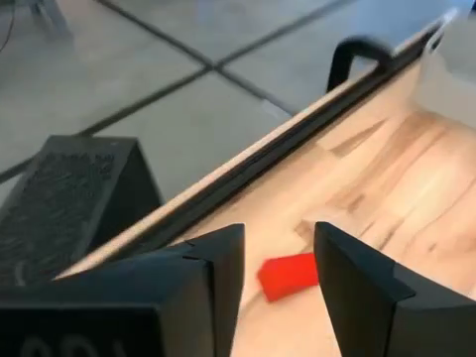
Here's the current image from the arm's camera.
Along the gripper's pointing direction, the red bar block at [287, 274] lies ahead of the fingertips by 14.4 centimetres.
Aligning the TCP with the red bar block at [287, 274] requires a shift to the right.
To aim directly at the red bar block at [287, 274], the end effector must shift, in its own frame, down.
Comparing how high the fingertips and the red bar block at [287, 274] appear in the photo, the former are higher.
